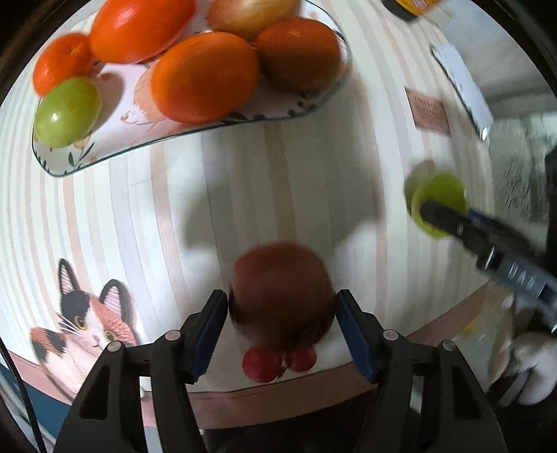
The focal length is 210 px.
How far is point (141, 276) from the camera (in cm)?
13.4
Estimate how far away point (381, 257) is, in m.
0.171
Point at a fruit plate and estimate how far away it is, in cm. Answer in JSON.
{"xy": [130, 121], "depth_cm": 10.8}
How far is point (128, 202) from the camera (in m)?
0.124
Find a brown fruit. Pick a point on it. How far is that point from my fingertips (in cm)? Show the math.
Where the fingertips would meet: at (279, 292), depth ≈ 13.1 cm
Brown fruit: at (281, 294), depth ≈ 9.3 cm
Forward = object depth - fingertip depth = 9.3 - 13.1 = -3.8 cm
Right of the fingertips ≈ 0.1 cm
Down from the fingertips ≈ -0.9 cm
Distance = √(forward² + right² + down²) = √((-3.8)² + 0.1² + (-0.9)²) = 3.9 cm
